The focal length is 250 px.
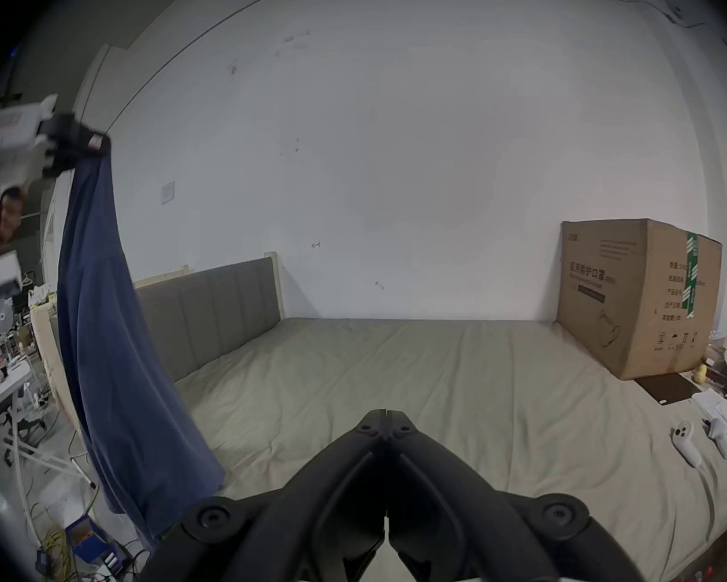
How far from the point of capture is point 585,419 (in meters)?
0.37

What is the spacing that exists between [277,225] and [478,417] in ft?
4.37

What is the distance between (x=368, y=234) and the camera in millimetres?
1223

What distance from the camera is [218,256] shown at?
153.4 cm

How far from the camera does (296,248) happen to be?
1350mm

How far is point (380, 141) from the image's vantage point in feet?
3.61

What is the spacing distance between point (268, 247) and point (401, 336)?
926 millimetres

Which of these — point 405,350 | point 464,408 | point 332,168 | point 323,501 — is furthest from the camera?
point 332,168

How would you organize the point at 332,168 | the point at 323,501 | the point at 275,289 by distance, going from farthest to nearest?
the point at 275,289 → the point at 332,168 → the point at 323,501

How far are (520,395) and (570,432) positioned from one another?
6.91 inches

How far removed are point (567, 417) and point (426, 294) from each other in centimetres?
86.3

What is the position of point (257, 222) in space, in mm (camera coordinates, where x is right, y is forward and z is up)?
(-637, 1391, 413)

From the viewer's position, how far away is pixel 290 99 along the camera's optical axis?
117.3 centimetres

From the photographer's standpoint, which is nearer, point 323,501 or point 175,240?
point 323,501

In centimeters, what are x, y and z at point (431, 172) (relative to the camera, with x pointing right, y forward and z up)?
(30.7, 107.0, 56.0)

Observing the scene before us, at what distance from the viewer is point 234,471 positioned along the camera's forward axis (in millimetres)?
361

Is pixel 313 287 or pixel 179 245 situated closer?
pixel 313 287

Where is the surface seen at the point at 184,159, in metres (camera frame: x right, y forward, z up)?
(-1.419, 1.489, 1.045)

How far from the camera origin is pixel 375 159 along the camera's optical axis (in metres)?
1.13

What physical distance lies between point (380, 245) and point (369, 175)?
35.5 cm

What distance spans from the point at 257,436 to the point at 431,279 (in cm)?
98.4

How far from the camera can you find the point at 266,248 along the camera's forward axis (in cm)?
140.7

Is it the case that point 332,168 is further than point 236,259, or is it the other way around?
point 236,259
